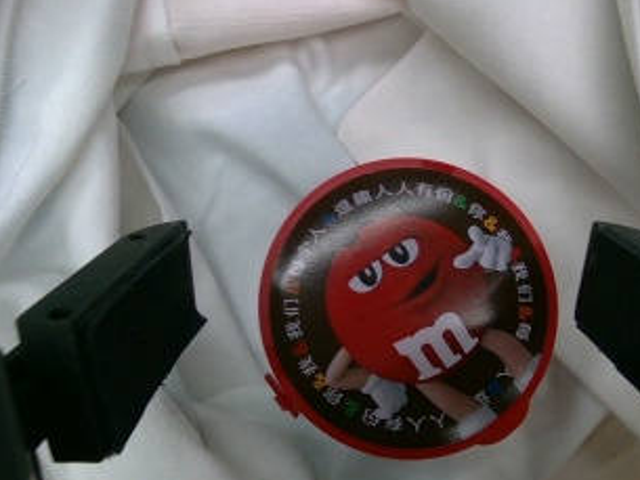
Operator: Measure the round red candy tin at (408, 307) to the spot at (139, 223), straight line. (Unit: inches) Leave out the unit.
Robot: 4.8
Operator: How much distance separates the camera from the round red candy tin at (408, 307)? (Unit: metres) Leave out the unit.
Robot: 0.093
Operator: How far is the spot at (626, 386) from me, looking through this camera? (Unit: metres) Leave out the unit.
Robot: 0.123
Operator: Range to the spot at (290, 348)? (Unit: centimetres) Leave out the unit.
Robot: 9.6
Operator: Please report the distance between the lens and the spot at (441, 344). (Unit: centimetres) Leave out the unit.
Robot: 9.2
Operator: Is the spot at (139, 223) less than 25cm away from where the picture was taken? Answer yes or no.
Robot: yes
